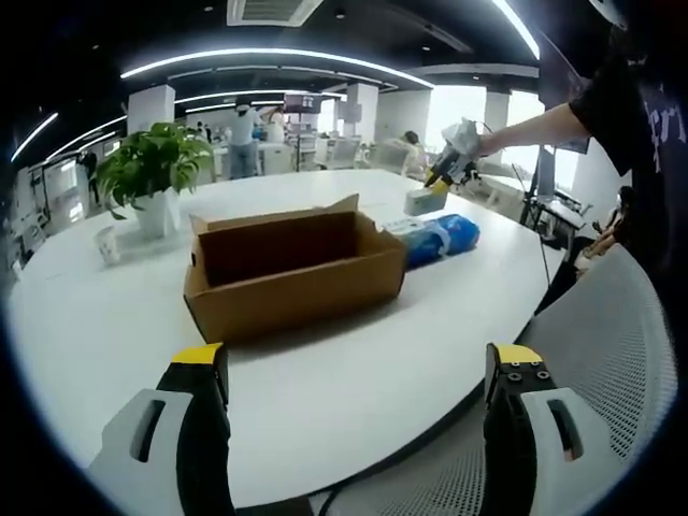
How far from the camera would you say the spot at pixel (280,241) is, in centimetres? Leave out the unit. 37.2
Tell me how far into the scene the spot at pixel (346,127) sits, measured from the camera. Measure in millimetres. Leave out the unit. 3722
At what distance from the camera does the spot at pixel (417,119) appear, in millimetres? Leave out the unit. 5159
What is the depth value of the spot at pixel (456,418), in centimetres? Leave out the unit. 18.5
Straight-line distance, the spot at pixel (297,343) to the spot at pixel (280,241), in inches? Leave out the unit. 7.1
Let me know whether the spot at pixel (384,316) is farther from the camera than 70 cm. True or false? False
